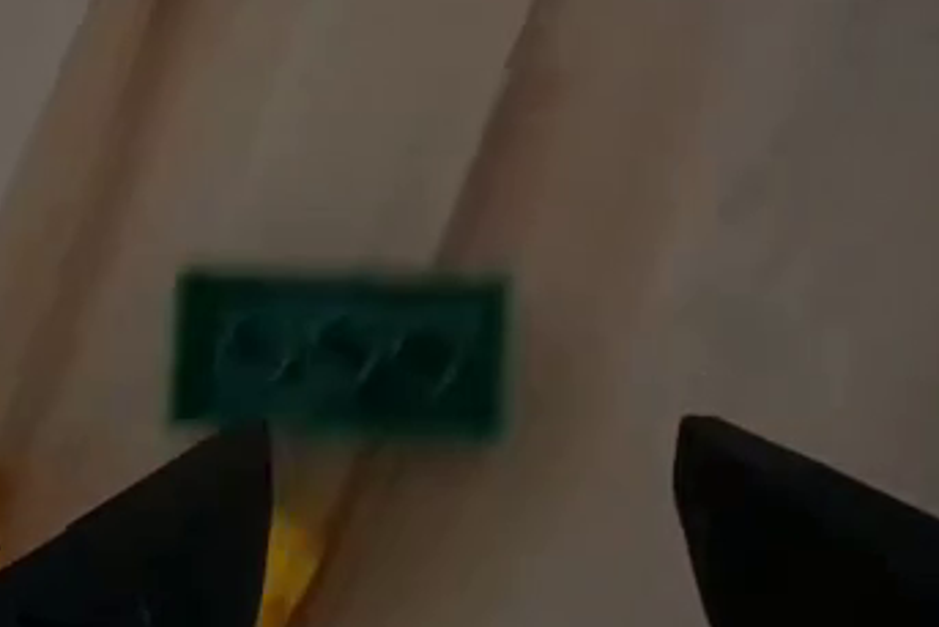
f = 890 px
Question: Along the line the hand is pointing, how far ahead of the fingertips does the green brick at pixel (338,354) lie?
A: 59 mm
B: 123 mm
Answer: A

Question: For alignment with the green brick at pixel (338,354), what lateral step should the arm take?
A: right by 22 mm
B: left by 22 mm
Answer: B

